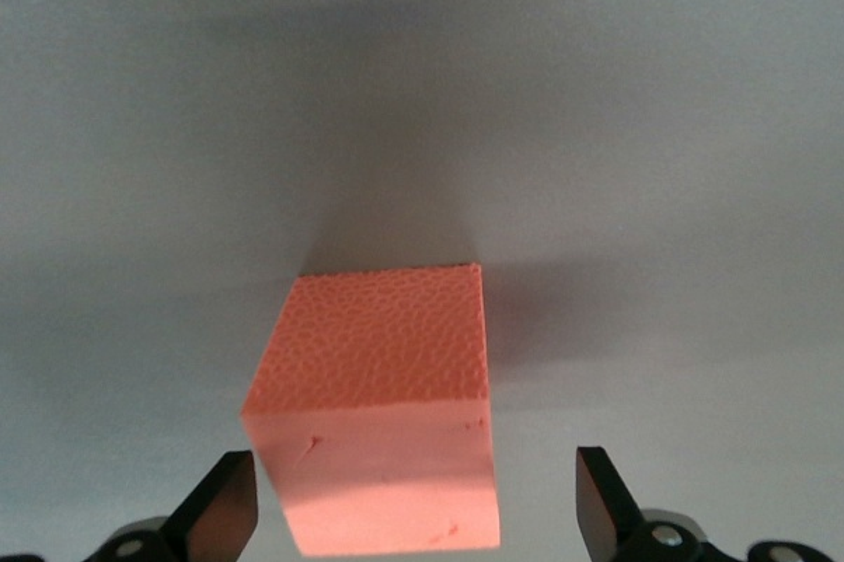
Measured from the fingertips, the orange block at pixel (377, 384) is 0.04 metres away.
